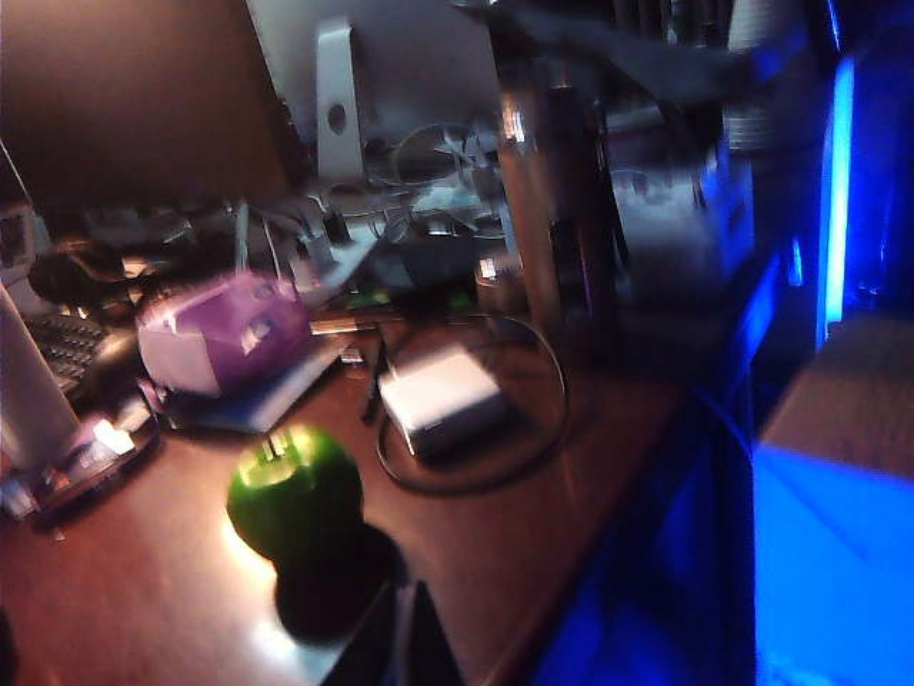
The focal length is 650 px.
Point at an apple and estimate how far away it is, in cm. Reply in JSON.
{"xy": [293, 506], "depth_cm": 36.8}
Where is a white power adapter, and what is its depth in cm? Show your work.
Pixel: (443, 399)
Edges: (394, 422), (489, 373)
Apparent size = sqrt((489 - 394)^2 + (422 - 373)^2) = 107 px
True size ≈ 8.3 cm
Distance from the camera = focal length * true size / apparent size = 650 * 8.3 / 107 = 50.4 cm
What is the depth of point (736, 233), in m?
0.605
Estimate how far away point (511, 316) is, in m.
0.595
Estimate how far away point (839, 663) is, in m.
0.397
